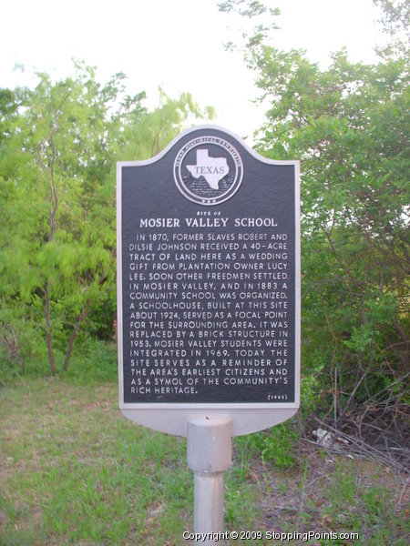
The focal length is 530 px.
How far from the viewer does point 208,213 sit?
2.94m

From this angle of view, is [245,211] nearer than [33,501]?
Yes

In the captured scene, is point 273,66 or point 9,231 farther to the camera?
point 9,231

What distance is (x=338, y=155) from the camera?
4969 millimetres

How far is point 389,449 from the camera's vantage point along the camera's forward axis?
462 cm

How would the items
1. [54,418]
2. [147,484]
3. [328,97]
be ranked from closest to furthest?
[147,484]
[328,97]
[54,418]

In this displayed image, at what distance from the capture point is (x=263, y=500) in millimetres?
3986

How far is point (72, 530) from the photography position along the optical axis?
3643 mm

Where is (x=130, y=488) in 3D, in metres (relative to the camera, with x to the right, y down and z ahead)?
(-0.60, 1.75, 4.27)

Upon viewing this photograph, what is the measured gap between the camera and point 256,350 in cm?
292

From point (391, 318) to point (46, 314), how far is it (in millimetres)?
5773

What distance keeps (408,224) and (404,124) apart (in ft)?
2.98

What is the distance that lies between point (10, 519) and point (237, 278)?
257 centimetres

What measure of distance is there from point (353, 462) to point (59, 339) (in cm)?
781

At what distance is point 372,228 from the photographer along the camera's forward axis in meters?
5.07

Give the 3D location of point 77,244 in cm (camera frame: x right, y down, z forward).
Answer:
(-196, -44, 811)

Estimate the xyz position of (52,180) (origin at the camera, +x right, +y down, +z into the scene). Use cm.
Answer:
(-239, -145, 827)

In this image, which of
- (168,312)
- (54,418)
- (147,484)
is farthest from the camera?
(54,418)

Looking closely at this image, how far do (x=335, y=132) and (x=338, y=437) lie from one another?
8.98 feet

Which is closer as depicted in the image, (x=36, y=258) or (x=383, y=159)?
(x=383, y=159)

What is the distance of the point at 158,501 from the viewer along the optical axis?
4.07 meters

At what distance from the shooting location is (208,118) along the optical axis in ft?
28.0

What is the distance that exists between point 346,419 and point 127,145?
18.8 feet
